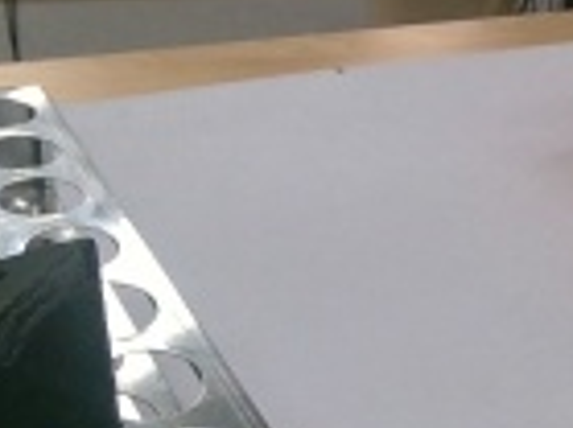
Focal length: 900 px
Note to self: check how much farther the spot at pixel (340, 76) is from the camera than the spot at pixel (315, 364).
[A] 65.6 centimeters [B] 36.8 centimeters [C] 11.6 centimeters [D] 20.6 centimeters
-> D
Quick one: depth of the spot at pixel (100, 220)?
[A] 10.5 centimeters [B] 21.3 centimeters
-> B
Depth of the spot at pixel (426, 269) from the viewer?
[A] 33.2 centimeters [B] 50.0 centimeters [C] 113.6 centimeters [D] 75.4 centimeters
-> A
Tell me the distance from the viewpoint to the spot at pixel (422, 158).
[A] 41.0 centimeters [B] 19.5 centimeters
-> A
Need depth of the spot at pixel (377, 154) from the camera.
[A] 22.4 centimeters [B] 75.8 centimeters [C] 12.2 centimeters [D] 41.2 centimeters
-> D
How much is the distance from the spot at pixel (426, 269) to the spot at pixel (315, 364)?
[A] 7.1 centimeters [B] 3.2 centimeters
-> A
